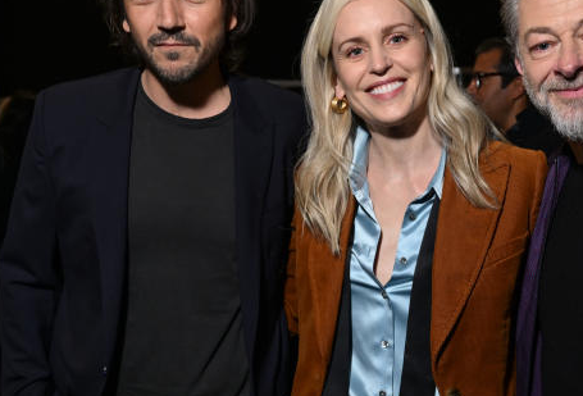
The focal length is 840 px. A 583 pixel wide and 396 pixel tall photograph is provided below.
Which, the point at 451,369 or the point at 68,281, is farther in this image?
the point at 68,281

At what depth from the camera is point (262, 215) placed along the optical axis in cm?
179

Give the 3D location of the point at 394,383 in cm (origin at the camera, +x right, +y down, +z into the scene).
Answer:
(20, 36, 161)

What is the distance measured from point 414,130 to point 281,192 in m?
0.32

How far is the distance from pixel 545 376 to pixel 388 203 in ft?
1.61

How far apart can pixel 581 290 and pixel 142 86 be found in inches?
41.4

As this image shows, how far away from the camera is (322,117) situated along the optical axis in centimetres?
191

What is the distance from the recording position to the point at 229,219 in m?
1.78

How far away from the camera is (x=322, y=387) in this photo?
1.66m

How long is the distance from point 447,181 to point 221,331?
562 millimetres

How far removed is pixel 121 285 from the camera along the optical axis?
176cm

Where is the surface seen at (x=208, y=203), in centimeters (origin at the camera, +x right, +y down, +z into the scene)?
(-17, 1, 178)

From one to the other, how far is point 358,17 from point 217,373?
79cm

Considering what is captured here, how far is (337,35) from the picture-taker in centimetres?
180

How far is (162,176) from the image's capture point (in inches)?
71.5

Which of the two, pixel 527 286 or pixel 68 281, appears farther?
pixel 68 281

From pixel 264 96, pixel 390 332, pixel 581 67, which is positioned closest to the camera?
pixel 581 67

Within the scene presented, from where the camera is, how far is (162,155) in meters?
1.84

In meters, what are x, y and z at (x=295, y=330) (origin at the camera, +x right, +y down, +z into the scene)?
(0.01, 0.30, 1.93)

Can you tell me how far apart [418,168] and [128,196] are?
61 centimetres

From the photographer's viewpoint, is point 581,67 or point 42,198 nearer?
point 581,67

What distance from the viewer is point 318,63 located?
1.92 m

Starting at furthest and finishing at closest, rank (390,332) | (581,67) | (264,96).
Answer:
(264,96) > (390,332) > (581,67)
